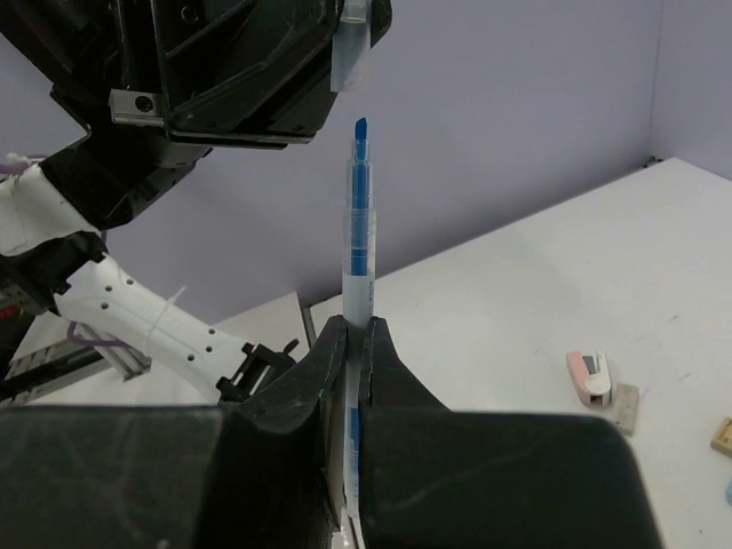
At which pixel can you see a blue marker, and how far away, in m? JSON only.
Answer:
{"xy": [358, 246], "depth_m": 0.138}

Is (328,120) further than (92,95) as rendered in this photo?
Yes

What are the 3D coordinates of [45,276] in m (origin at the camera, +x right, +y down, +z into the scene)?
(-0.320, 0.005, 0.429)

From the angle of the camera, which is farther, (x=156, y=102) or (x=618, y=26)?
(x=618, y=26)

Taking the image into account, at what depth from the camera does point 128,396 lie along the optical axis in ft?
2.343

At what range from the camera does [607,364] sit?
518 millimetres

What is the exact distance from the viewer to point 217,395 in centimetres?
45.4

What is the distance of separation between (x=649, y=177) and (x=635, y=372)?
1.382 feet

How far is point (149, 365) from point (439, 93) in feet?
2.139

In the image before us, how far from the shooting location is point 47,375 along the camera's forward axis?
32.68 inches

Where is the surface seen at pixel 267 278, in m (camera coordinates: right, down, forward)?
(-0.187, 0.013, 0.771)

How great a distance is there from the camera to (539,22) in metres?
0.666

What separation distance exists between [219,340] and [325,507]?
1.428 feet

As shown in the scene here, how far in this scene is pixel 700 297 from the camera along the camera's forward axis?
552mm

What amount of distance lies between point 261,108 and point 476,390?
466 millimetres

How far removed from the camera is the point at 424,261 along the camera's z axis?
76.8 cm

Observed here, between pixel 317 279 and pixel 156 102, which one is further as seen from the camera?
pixel 317 279

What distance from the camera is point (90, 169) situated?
265mm
